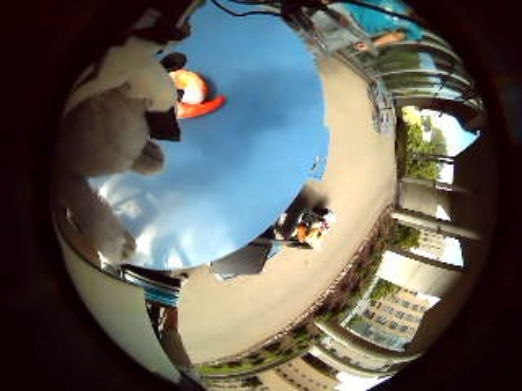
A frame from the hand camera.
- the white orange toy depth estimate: 20 centimetres
